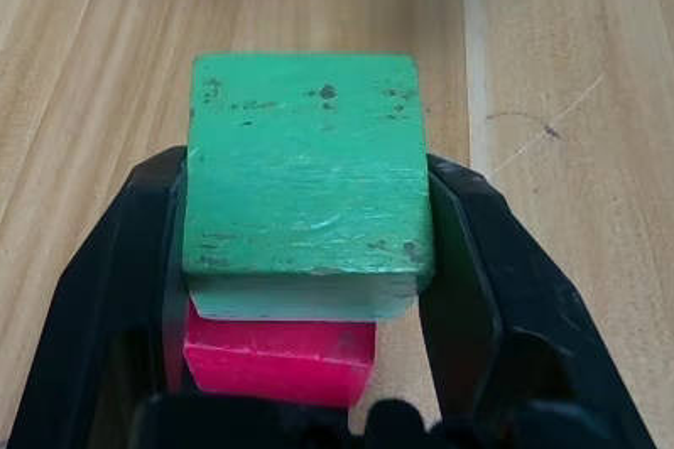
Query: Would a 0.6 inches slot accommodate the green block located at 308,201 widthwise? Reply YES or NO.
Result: NO
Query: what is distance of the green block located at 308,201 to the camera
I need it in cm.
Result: Around 10.5 centimetres
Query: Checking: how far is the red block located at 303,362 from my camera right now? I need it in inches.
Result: Around 5.3 inches
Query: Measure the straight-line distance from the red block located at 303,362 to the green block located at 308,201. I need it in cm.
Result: Around 4.7 centimetres
